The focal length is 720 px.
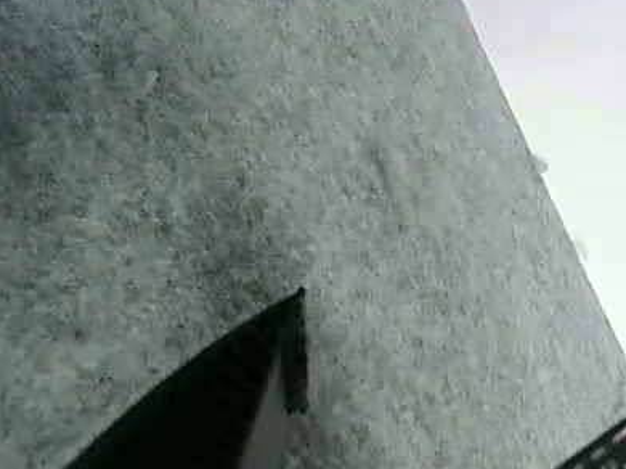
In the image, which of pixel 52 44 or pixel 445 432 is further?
pixel 445 432

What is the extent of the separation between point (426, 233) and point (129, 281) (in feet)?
0.556

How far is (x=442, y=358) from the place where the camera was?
319mm

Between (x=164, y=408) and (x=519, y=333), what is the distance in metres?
0.307

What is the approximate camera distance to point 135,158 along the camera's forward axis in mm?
226

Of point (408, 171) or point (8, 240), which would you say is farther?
point (408, 171)

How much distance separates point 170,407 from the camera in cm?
10.4

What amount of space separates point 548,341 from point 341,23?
0.685 feet

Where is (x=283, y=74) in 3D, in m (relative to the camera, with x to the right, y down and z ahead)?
(-0.012, -0.066, 0.296)

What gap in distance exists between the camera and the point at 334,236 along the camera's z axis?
0.945 feet

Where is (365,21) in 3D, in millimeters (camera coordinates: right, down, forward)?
(26, -107, 359)

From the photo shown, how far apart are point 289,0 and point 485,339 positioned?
0.606 ft

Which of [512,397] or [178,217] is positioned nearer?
[178,217]

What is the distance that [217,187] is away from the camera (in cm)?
24.8

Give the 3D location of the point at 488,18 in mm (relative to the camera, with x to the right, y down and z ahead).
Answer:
(112, -138, 456)

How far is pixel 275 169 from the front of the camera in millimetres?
274

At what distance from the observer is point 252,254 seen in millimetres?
251

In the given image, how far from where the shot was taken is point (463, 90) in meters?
0.420

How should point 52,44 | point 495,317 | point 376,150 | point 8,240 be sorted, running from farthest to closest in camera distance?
1. point 495,317
2. point 376,150
3. point 52,44
4. point 8,240

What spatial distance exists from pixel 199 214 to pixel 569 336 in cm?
27.6

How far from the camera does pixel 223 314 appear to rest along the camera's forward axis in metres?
0.233

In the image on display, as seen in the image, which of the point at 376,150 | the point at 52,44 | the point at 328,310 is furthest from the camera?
the point at 376,150

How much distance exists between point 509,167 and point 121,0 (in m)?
0.269
